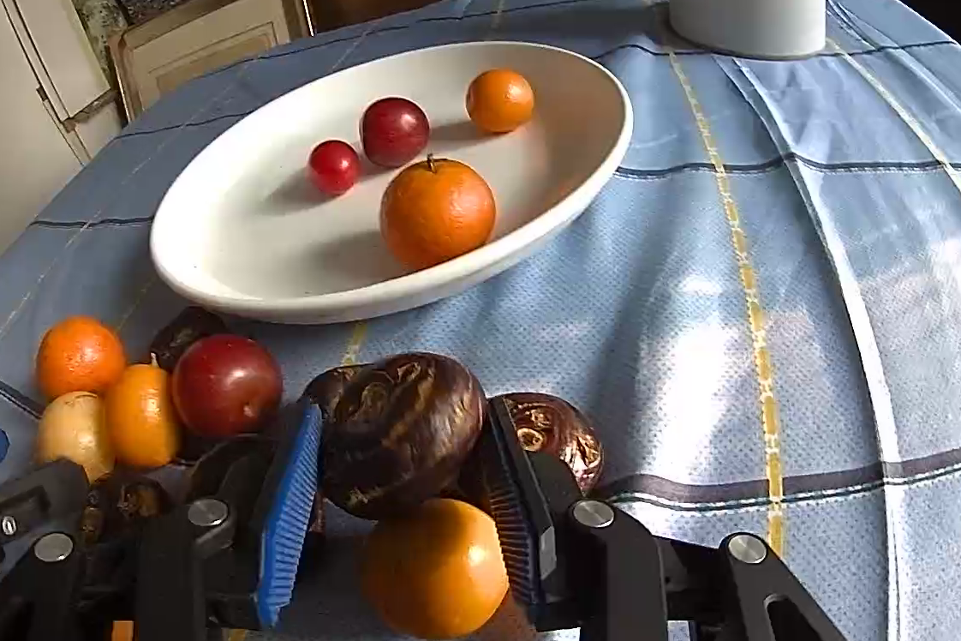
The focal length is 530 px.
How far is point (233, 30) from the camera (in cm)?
116.9
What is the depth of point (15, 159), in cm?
109.1
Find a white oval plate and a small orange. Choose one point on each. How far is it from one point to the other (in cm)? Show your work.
White oval plate: at (244, 236), depth: about 28.2 cm
Small orange: at (496, 97), depth: about 26.8 cm
Offset in the image plane: about 15.6 cm
Depth offset = 28.2 - 26.8 = 1.4 cm
Distance = sqrt(offset in the image plane^2 + depth offset^2) = sqrt(15.6^2 + 1.4^2) = 15.7 cm
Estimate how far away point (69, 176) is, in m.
1.259
